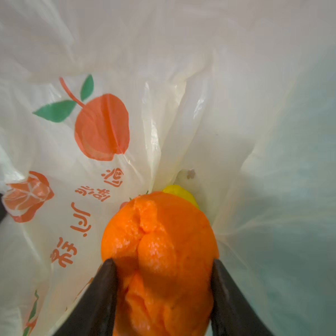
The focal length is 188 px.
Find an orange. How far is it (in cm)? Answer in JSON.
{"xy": [159, 230], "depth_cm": 8.2}
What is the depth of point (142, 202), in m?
0.091
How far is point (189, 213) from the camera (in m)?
0.091
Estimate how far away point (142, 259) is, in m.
0.080
